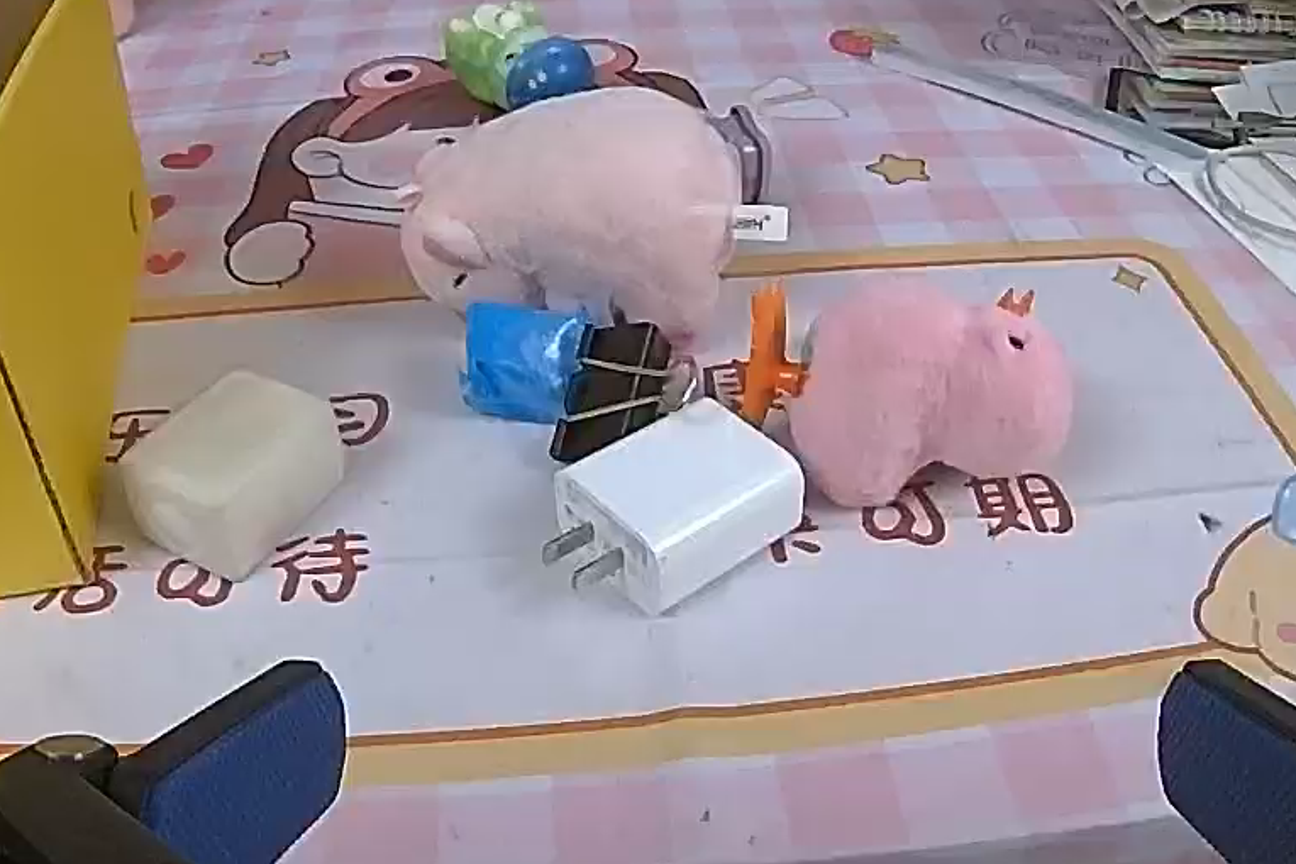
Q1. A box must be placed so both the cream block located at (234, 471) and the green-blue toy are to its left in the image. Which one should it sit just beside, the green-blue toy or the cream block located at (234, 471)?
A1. the green-blue toy

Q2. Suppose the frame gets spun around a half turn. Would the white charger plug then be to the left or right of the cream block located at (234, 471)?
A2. left

